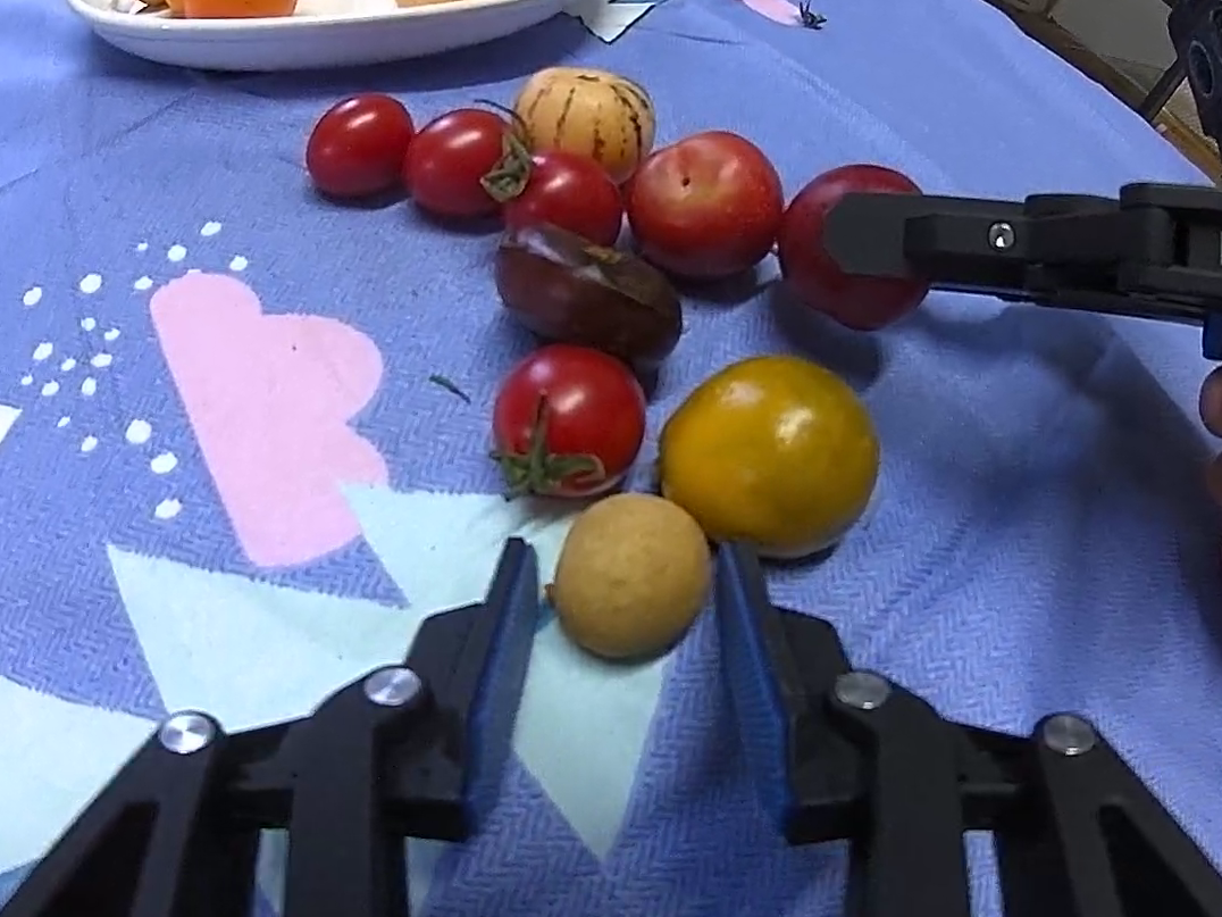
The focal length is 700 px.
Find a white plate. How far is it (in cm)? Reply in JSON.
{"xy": [350, 23], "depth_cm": 18.1}
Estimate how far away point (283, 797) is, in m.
0.06
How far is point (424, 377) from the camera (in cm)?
15.2
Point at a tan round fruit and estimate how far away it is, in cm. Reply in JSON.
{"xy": [627, 592], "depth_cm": 10.9}
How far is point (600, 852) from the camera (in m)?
0.10
